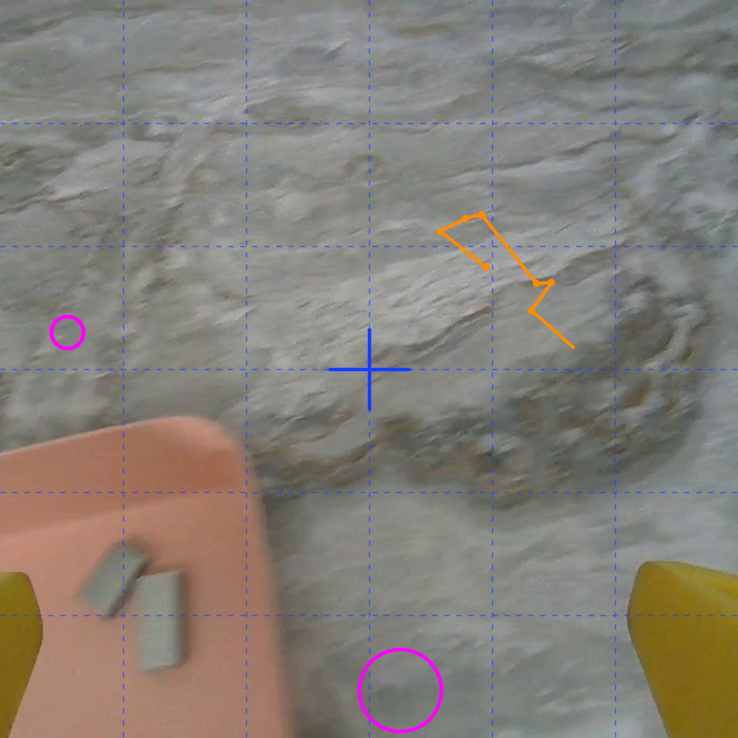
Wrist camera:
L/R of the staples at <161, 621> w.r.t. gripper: Left.
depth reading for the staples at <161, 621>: 173 mm.
